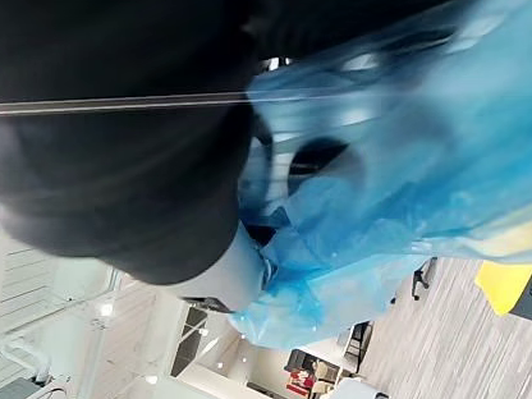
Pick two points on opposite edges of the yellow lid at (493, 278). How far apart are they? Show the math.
Physical size: about 14.6 cm
Edge pixels: (479, 271), (521, 292)
Size in the image = sqrt((521 - 479)^2 + (292 - 271)^2) = 47 px
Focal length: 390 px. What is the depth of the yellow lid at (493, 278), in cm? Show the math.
Depth = focal length * physical size / size in the image = 390 * 14.6 / 47 = 121.1 cm
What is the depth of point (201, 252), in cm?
18.5
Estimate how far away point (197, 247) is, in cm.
18.0
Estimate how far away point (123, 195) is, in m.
0.14
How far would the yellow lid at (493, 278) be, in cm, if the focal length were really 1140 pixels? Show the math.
Depth = focal length * physical size / size in the image = 1140 * 14.6 / 47 = 354.1 cm
